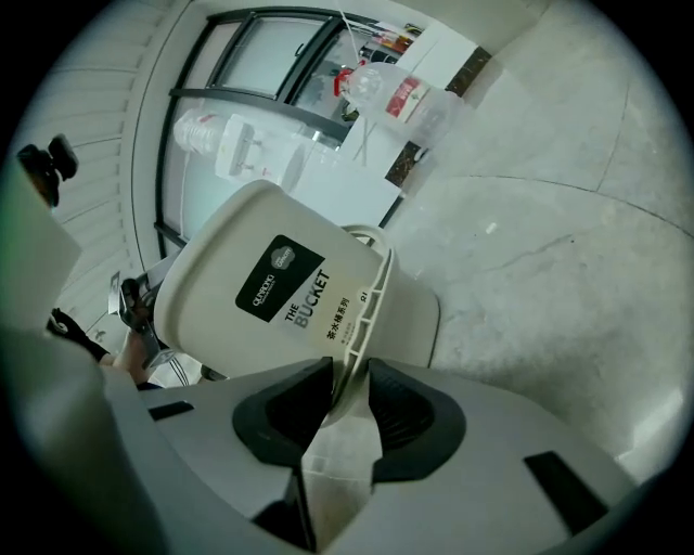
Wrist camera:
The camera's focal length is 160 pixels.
### Estimate the camera's range to point (402, 185). Use centimetres. No need to be exact.
approximately 73 centimeters

### Which is further off, point (442, 160) or point (429, 250)?
point (442, 160)

### Which of point (480, 170) or point (431, 185) is the shorter distance from the camera?
point (480, 170)

### What's the 3D distance point (395, 234) to point (402, 185)? Use centimetres. No need to be exact.
approximately 44 centimeters

### Based on this photo, what's the distance between point (480, 170) and point (422, 363)? Use centimetres. No need to be exact.
approximately 29 centimeters

### What is the depth value of point (395, 234)? Use centimetres. No need to be exact.
approximately 47 centimeters

### Tell me how far into the scene point (422, 363) sits, measured from the camera. Use centimetres. No need to be exact.
approximately 13 centimeters

